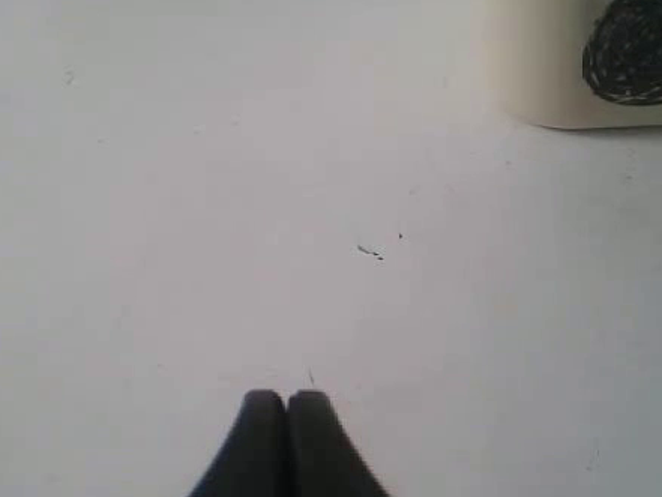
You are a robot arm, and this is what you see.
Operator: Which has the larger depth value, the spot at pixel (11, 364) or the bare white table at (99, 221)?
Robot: bare white table at (99, 221)
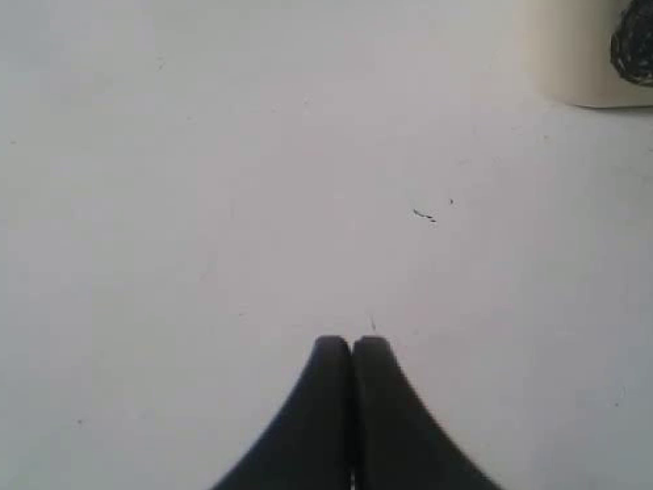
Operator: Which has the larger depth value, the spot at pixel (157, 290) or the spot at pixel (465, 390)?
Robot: spot at pixel (157, 290)
